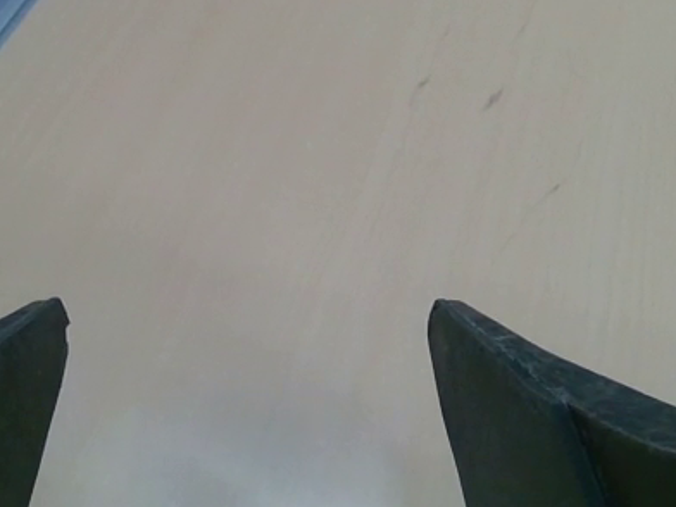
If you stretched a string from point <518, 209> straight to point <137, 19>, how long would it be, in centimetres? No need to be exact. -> Just about 22 centimeters.
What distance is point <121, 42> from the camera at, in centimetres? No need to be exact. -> That's 34 centimeters.
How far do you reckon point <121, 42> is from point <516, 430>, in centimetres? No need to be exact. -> Just about 31 centimeters.
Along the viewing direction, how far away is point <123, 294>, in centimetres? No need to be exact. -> The depth is 27 centimeters.
